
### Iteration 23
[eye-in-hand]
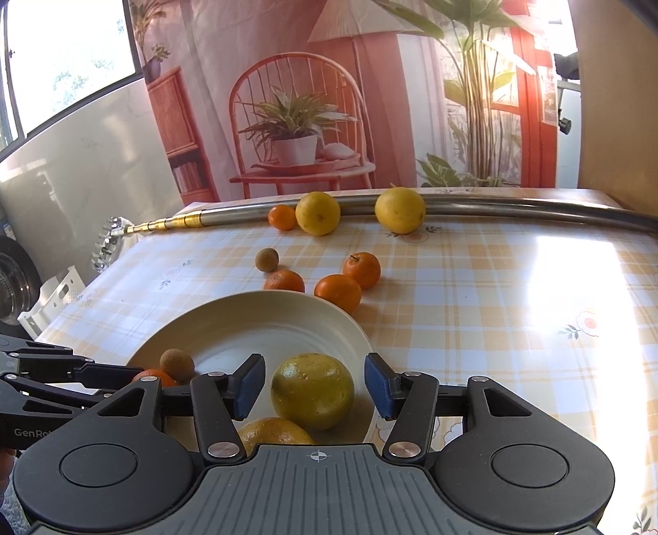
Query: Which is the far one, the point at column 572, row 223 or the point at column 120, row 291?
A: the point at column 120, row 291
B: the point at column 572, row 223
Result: A
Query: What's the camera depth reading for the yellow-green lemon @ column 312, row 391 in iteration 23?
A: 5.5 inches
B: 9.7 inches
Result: A

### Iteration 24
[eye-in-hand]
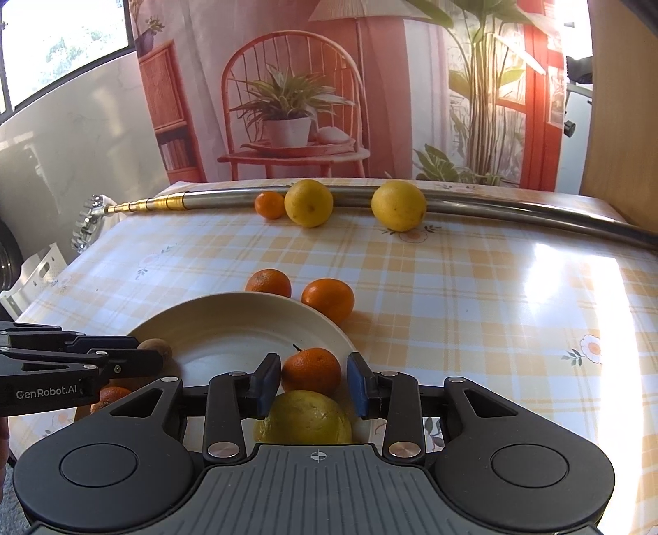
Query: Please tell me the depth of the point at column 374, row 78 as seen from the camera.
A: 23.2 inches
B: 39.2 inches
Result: A
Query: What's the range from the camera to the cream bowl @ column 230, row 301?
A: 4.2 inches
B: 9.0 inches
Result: B
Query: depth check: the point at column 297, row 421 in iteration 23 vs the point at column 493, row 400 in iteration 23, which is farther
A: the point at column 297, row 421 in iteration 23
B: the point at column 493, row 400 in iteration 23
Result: A
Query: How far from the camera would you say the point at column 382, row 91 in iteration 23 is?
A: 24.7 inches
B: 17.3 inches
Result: A
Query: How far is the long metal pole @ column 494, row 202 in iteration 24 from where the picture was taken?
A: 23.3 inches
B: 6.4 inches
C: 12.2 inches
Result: C
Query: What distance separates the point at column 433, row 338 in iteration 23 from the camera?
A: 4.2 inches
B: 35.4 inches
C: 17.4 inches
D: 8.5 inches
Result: D
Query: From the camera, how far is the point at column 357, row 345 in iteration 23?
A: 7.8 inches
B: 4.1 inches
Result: A
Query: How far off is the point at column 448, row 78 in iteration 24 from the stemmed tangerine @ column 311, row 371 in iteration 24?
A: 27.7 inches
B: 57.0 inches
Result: A
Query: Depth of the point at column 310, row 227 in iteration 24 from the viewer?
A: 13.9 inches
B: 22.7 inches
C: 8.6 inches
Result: A
